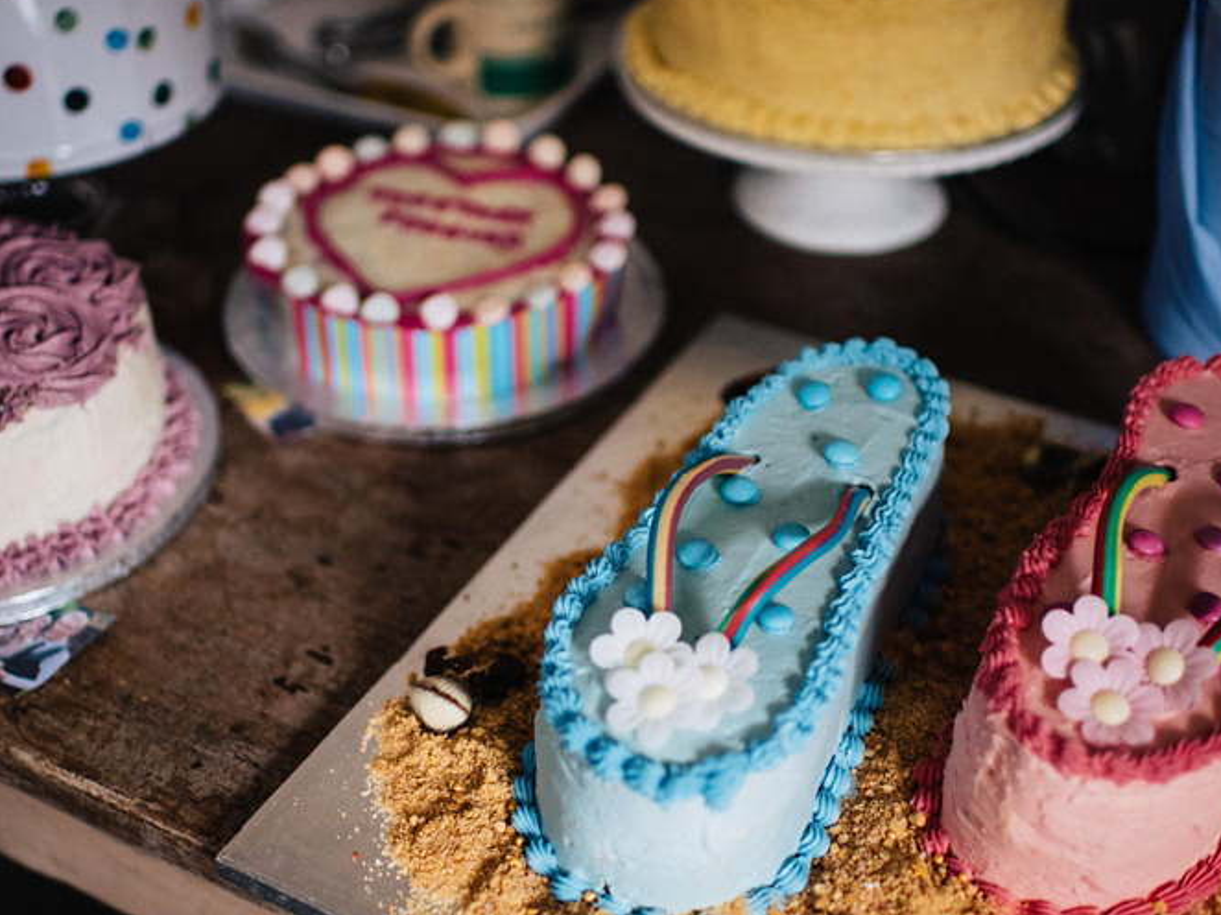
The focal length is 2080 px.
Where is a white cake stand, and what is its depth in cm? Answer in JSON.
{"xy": [840, 178], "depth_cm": 132.1}
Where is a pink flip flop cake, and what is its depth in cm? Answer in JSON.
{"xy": [1138, 663], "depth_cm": 87.2}
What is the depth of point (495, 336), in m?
1.142
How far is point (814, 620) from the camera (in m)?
0.913
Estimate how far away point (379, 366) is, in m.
1.163
